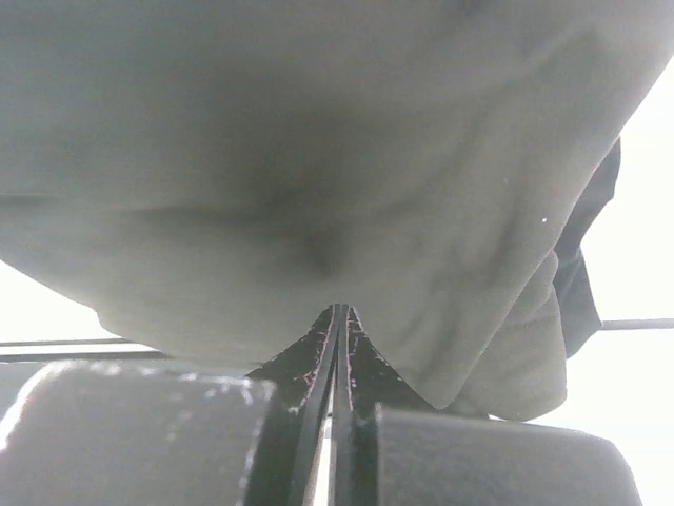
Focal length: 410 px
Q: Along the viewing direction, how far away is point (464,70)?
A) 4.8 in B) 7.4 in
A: A) 4.8 in
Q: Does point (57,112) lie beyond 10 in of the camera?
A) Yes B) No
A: B) No
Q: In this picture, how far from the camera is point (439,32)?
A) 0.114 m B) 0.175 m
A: A) 0.114 m
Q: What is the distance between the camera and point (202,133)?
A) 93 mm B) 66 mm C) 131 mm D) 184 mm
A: C) 131 mm
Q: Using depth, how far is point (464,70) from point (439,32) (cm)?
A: 1.4 cm
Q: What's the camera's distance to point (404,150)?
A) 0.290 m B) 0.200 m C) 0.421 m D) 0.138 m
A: D) 0.138 m
